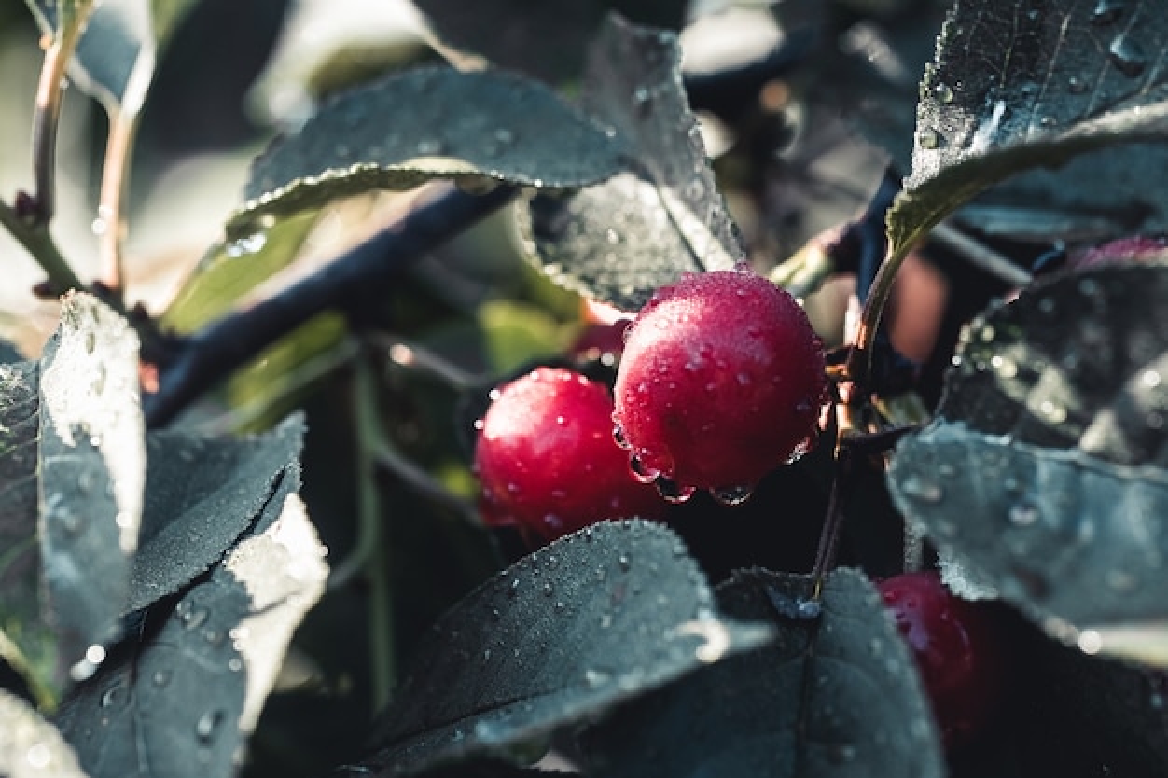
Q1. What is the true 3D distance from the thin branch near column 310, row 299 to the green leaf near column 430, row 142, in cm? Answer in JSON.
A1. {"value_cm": 6.1}

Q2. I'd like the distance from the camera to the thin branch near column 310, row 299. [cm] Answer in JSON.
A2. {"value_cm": 28.6}

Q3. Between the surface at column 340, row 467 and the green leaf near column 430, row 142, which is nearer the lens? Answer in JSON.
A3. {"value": "green leaf near column 430, row 142"}

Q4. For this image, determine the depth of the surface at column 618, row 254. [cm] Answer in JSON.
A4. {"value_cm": 22.9}

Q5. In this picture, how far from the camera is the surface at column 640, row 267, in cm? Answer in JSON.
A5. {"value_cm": 22.5}

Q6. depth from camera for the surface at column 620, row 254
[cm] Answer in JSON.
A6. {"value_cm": 22.8}

